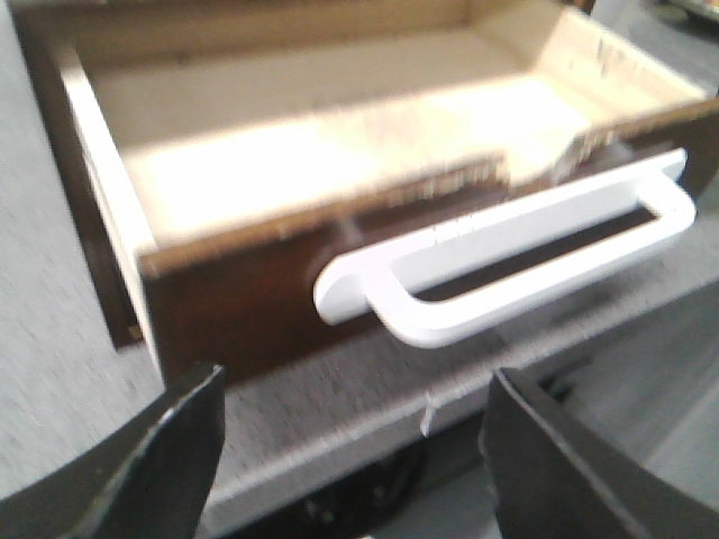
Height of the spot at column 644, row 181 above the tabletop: 16 cm
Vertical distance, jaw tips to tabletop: 20 cm
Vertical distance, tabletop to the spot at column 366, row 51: 12 cm
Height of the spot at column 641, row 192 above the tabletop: 15 cm
